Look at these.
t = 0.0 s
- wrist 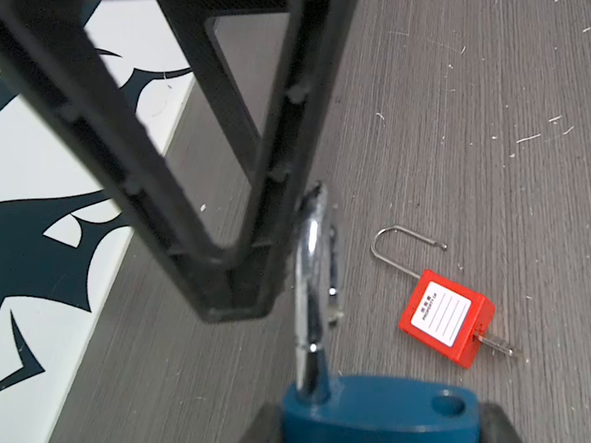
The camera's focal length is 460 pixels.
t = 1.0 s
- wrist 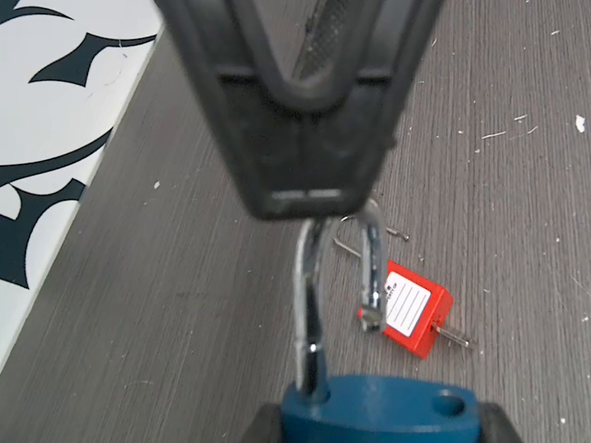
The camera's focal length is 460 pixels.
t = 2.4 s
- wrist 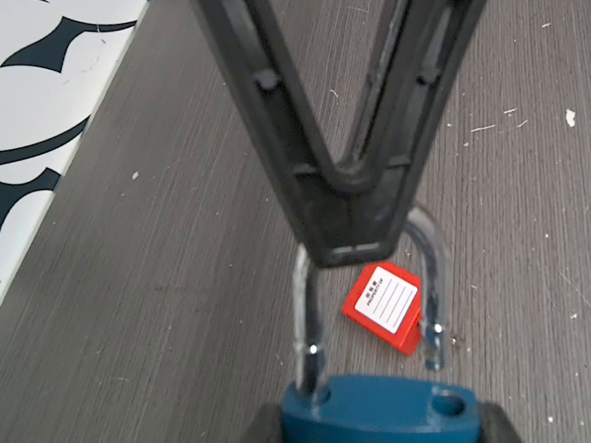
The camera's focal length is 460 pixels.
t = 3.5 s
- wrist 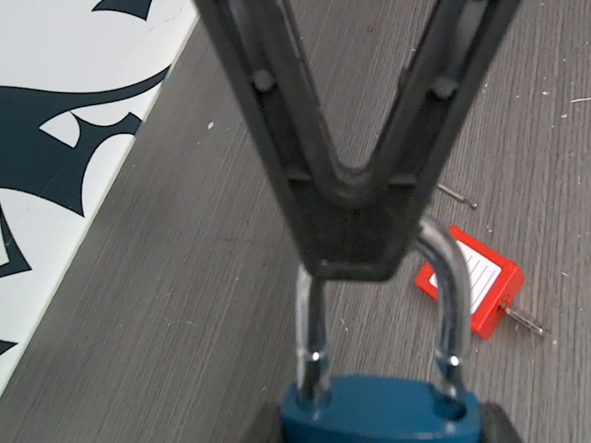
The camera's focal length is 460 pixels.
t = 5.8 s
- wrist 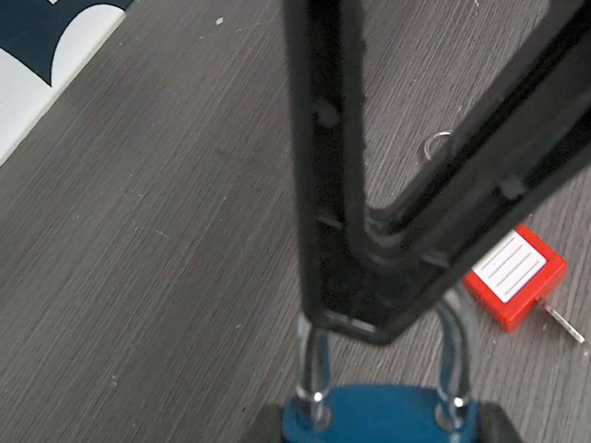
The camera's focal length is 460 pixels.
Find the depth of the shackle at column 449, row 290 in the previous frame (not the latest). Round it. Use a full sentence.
The distance from the camera to the shackle at column 449, row 290 in the previous frame (not the latest) comes out to 0.08 m.
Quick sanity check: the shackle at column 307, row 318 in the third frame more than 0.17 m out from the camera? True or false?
false
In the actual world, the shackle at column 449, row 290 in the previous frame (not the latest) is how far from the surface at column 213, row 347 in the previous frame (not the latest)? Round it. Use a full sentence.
The shackle at column 449, row 290 in the previous frame (not the latest) and the surface at column 213, row 347 in the previous frame (not the latest) are 0.29 m apart.
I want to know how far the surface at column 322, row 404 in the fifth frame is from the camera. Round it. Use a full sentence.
The surface at column 322, row 404 in the fifth frame sits 0.09 m from the camera.
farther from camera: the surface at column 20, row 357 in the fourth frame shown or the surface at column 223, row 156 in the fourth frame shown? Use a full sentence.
Of the surface at column 20, row 357 in the fourth frame shown and the surface at column 223, row 156 in the fourth frame shown, the one sitting further away is the surface at column 20, row 357 in the fourth frame shown.
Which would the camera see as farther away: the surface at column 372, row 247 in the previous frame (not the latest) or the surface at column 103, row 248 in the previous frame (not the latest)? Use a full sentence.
From the camera's viewpoint, the farther of the surface at column 372, row 247 in the previous frame (not the latest) and the surface at column 103, row 248 in the previous frame (not the latest) is the surface at column 103, row 248 in the previous frame (not the latest).
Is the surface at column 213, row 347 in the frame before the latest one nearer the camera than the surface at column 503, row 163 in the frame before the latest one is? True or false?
false
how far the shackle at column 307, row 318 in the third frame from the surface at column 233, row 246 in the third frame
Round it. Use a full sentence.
The 3D distance between the shackle at column 307, row 318 in the third frame and the surface at column 233, row 246 in the third frame comes to 0.29 m.
